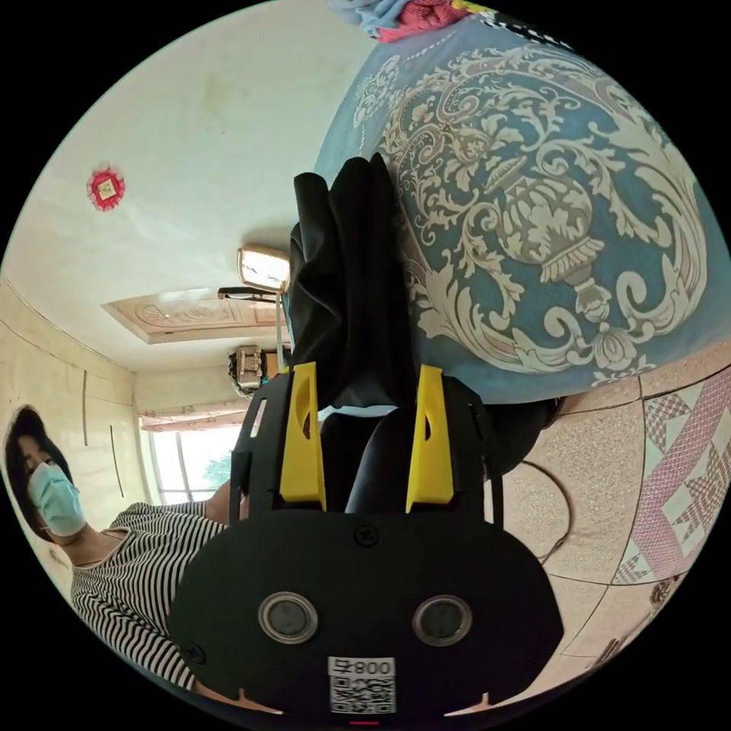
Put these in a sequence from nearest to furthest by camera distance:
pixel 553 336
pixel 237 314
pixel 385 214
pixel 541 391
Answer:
pixel 553 336 → pixel 541 391 → pixel 385 214 → pixel 237 314

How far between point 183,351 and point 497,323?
10.409 feet

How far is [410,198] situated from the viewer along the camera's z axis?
0.638ft

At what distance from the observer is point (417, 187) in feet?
0.586

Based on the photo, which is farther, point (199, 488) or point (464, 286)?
point (199, 488)

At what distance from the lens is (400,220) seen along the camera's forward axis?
8.67 inches

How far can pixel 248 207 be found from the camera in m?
0.751

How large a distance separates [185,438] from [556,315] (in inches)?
161.60

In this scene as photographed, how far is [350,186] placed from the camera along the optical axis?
0.182 metres

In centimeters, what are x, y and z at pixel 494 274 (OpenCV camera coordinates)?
(8.6, -6.5, 12.1)

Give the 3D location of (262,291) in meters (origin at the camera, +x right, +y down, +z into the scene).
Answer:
(-0.811, -0.601, 1.449)

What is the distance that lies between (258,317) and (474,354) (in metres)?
2.334

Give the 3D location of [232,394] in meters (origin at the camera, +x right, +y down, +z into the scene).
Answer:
(-2.084, 0.382, 2.872)

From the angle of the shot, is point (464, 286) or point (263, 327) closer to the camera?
point (464, 286)

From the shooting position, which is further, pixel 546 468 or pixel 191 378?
pixel 191 378

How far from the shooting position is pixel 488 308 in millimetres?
130

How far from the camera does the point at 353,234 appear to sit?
7.09 inches

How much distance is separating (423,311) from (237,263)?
1.344 metres

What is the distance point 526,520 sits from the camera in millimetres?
506

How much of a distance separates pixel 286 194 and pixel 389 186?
89.4 cm

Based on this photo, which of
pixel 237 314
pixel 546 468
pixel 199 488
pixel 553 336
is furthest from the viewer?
pixel 199 488

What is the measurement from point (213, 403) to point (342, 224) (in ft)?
11.556

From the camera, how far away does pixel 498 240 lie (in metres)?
0.114
